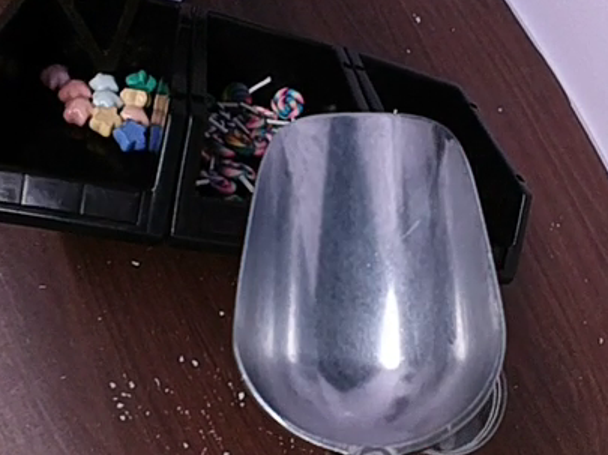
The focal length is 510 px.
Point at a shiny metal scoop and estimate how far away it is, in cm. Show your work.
Pixel: (368, 314)
Edge pixels: (234, 340), (505, 340)
Span in pixels = 505 - 234 = 271 px
Physical span ≈ 6.0 cm
Distance = focal length · physical span / span in pixels = 510 · 6.0 / 271 = 11.3 cm
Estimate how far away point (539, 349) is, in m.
0.464
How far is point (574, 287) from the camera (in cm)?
51.2
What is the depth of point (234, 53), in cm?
36.3
